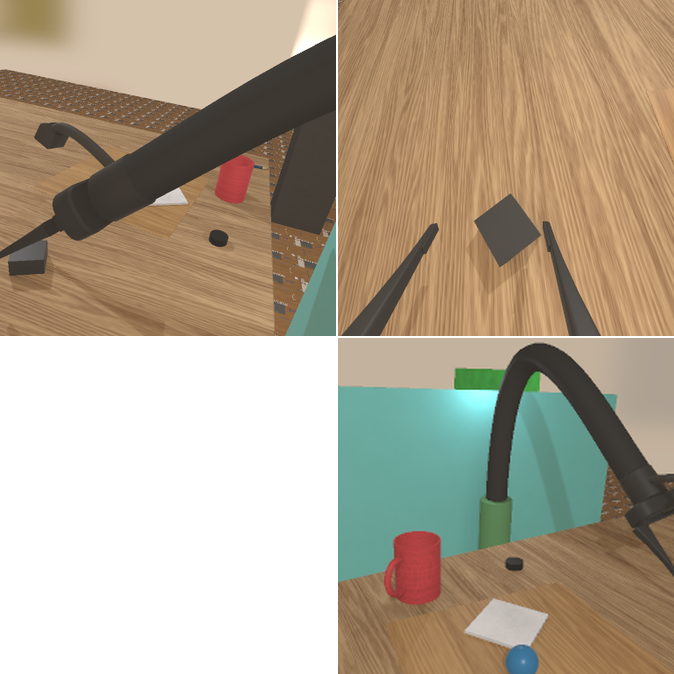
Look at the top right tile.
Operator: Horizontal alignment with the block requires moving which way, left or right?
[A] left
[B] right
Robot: [B] right
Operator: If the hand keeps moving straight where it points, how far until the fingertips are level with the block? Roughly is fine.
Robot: 0.01 m
